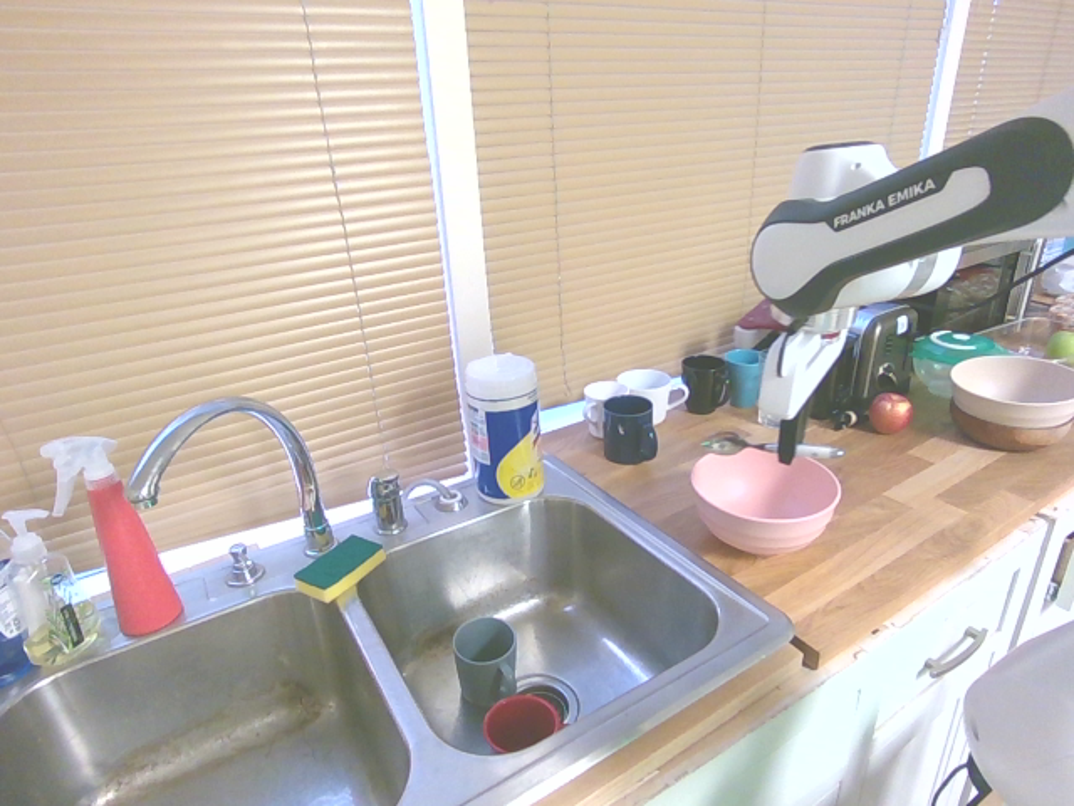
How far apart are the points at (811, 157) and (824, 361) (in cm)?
22.6
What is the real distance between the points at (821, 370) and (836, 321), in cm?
8.0
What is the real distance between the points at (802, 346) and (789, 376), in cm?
3.2
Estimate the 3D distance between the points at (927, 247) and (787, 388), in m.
0.228
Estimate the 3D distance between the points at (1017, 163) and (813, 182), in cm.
24.5
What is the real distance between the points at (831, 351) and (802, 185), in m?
0.208
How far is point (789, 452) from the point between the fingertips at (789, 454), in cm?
1.4
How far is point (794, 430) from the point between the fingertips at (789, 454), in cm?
4.5
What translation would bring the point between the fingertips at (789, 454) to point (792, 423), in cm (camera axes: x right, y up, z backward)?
-1.0, 3.7, 3.8
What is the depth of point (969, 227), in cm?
41.8
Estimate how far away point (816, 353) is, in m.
0.705
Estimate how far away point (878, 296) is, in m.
0.563
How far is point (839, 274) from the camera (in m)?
0.508
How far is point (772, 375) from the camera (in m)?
0.660
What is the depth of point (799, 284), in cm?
53.9
